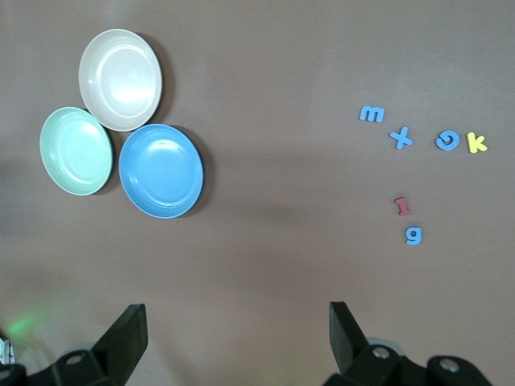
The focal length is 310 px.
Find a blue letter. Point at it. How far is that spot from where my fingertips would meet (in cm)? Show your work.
Where the fingertips would meet: at (238, 307), depth ≈ 16.4 cm
Blue letter: at (368, 112), depth ≈ 53.2 cm
Ahead = object depth − fingertip depth = 53.2 − 16.4 = 36.8 cm
Right of the fingertips ≈ 19.9 cm
Down from the fingertips ≈ -19.9 cm
Total distance = √(ahead² + right² + down²) = √(36.8² + 19.9² + (-19.9)²) = 46.3 cm
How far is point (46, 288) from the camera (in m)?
0.856
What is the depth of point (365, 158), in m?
0.549
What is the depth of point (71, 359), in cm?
10.2
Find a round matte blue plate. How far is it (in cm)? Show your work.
Location: (162, 173)
Opposite edges: (161, 124), (161, 217)
Size in pixels = 217 − 124 = 93 px
Real size ≈ 19.8 cm
Distance = focal length × real size / size in pixels = 310 × 19.8 / 93 = 66.0 cm
